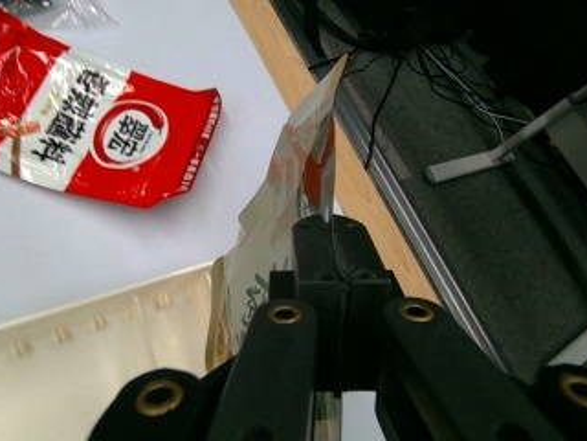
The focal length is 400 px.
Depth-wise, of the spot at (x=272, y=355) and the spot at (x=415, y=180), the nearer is the spot at (x=272, y=355).
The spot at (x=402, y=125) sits 159 cm from the camera.
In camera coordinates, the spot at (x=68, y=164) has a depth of 34 cm.
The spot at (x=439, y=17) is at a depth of 169 cm.
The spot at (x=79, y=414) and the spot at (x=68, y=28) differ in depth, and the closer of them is the spot at (x=79, y=414).
